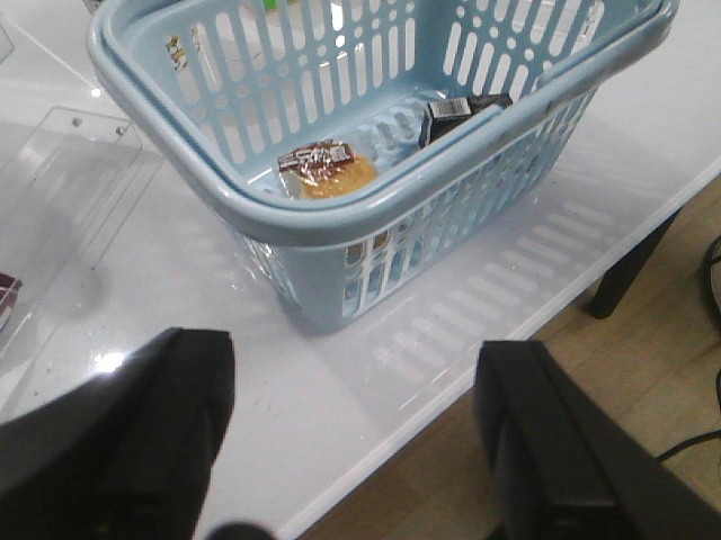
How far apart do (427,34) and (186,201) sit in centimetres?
26.4

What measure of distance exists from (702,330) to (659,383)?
180 mm

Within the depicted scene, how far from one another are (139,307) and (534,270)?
0.307 m

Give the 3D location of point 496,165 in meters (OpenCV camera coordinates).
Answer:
(0.088, -0.052, 0.362)

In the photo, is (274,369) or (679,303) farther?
(679,303)

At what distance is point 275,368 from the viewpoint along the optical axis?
15.48 inches

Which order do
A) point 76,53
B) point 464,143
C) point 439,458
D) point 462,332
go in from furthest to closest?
point 439,458 > point 76,53 > point 462,332 > point 464,143

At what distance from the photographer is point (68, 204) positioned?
0.481 metres

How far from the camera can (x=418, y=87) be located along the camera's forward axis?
1.784 feet

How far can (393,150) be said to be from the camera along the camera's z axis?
0.501 m

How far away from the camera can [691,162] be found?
1.624 ft

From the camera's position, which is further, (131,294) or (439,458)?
(439,458)

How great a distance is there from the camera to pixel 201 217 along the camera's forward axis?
0.471 metres

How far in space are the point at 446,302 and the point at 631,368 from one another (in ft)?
3.144

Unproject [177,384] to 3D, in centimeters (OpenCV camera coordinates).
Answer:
(-3.1, 2.4, 9.4)

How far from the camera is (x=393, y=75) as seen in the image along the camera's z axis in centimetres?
52.3

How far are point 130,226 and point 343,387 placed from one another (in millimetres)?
230

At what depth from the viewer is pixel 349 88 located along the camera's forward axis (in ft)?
1.630

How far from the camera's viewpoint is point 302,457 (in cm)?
35.9

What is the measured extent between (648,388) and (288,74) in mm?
1078

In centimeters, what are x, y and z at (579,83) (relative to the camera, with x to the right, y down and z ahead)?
(11.4, -8.5, 29.2)

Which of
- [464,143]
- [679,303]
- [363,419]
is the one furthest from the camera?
[679,303]

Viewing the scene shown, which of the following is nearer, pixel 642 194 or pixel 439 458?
pixel 642 194
